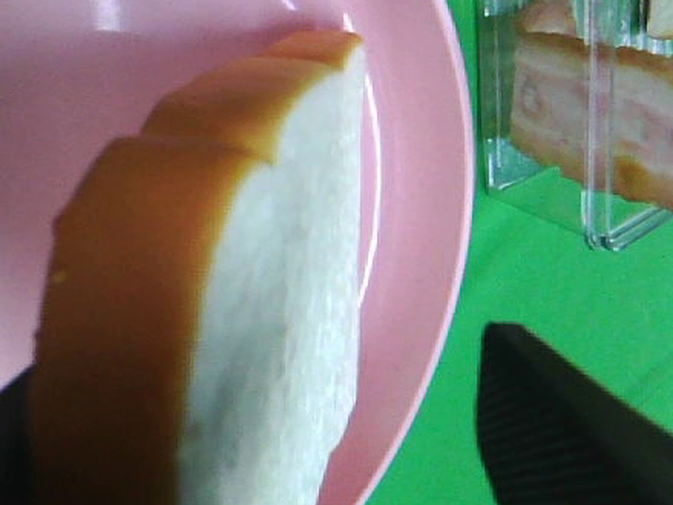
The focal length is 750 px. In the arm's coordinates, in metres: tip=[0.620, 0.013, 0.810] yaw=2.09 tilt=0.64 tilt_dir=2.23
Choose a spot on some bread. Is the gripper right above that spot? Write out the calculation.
Bread: at (193, 395)
Where the gripper would land: (103, 244)
Gap right in the picture: about -0.034 m, ignoring height (the point only appears right of the landing spot because of the viewpoint)
Gap up in the picture: about 0.023 m, ignoring height (the point only appears below the landing spot because of the viewpoint)
Picture right, in the arm's axes = (cos(yaw), sin(yaw)) = (cos(2.09), sin(2.09)) = (-0.496, 0.868)
Picture up, in the arm's axes = (-sin(yaw), cos(yaw)) = (-0.868, -0.496)
Move = gap right * picture right + gap up * picture up = -0.034 * (-0.496, 0.868) + 0.023 * (-0.868, -0.496) = (-0.003, -0.041) m
New position = tip + move = (0.620, 0.013) + (-0.003, -0.041) = (0.617, -0.028) m
Distance to move = sqrt((-0.003)^2 + (-0.041)^2) = 0.041 m
Lined up (within 0.02 m)? 0.041 >= 0.02, so no
